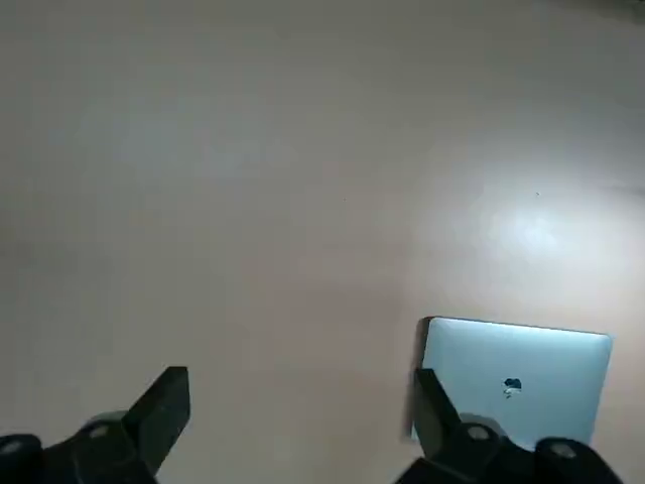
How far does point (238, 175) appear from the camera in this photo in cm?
58.8

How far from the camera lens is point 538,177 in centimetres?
59.9

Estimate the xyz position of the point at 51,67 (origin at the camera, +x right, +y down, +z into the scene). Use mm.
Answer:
(-395, -262, 562)

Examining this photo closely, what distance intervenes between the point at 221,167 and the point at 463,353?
0.477 m

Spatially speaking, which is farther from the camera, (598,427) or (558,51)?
(598,427)

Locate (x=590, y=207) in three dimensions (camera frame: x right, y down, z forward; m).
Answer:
(0.416, -0.063, 0.607)

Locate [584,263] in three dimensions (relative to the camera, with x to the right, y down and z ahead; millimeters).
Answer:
(414, 26, 618)

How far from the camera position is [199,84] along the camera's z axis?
0.570 m

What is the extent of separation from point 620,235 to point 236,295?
0.613 m

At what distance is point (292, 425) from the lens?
64.1 centimetres

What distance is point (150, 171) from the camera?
584 mm

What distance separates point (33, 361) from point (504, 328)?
752mm

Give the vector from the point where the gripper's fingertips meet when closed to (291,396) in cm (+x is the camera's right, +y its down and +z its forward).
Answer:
(-4.5, 19.2, 47.9)

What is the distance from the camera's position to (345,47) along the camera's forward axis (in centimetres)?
56.8

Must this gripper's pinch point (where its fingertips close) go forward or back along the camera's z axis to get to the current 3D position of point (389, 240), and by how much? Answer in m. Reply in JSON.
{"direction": "forward", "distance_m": 0.450}

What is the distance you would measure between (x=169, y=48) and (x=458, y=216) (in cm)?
49.5

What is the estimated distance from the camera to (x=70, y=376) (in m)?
0.621

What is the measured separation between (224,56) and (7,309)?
0.512 metres

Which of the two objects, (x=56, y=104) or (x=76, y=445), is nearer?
(x=76, y=445)

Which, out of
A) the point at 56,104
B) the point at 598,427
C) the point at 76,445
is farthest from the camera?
the point at 598,427

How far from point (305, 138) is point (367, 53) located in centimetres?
15.2

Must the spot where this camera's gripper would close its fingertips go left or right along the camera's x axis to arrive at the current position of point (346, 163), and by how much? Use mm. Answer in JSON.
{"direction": "right", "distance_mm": 41}

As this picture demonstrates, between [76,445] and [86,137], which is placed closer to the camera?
[76,445]

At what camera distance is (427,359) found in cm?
62.4

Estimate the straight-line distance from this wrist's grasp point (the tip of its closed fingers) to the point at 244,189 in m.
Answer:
0.470

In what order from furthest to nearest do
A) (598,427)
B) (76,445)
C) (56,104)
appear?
(598,427) > (56,104) > (76,445)

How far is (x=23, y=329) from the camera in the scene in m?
0.609
